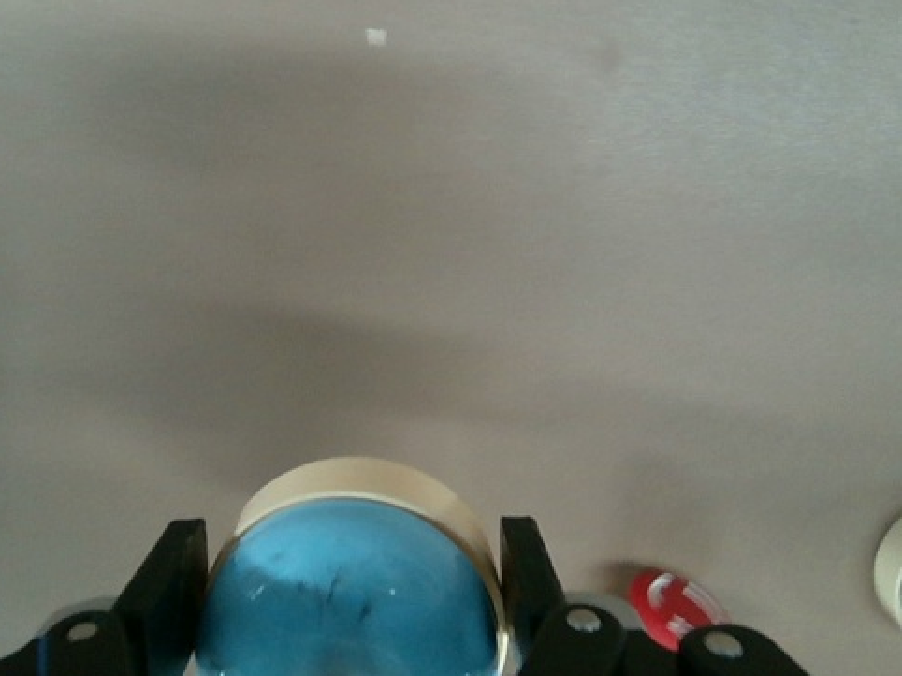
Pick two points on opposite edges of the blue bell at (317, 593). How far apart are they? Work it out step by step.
Actual span ≈ 5.5 cm
Opposite edges: (208, 593), (500, 593)
Span in the image = 500 − 208 = 292 px
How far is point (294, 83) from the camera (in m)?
0.227
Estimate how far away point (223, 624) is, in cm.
13.1
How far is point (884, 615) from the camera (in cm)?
25.8
